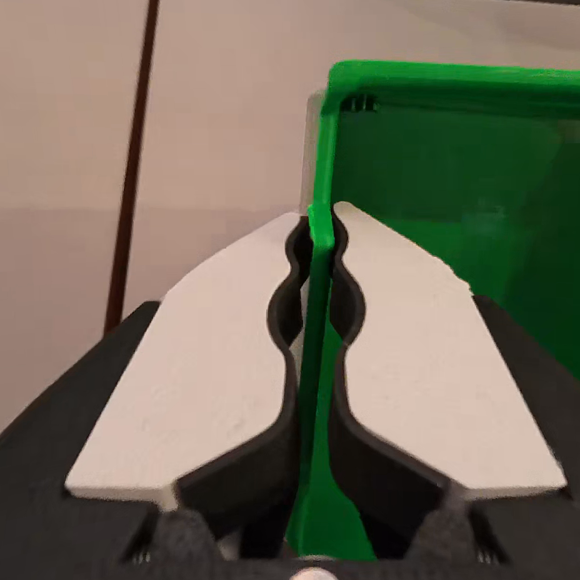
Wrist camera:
[request] Camera distance of point column 435, row 108?
A) 29 centimeters B) 18 centimeters
[reply] B)
[request] Camera distance of point column 239, row 32?
A) 27 centimeters B) 18 centimeters C) 41 centimeters
[reply] C)
[request] Camera distance of point column 327, row 215?
A) 23 centimeters B) 12 centimeters
[reply] B)
[request] Camera distance of point column 436, row 99?
A) 14 centimeters B) 10 centimeters C) 21 centimeters
[reply] A)
[request] Camera distance of point column 468, row 40?
A) 12 centimeters B) 6 centimeters C) 22 centimeters D) 42 centimeters
[reply] D)
[request] Camera distance of point column 500, row 462?
A) 7 centimeters B) 16 centimeters C) 10 centimeters D) 4 centimeters
[reply] A)
[request] Find the distance between point column 22, row 366 and the camera.
A) 17 centimeters B) 34 centimeters
[reply] B)
[request] How far is point column 500, row 462 from point column 436, row 99?
A) 37 centimeters B) 11 centimeters C) 69 centimeters D) 20 centimeters
[reply] B)
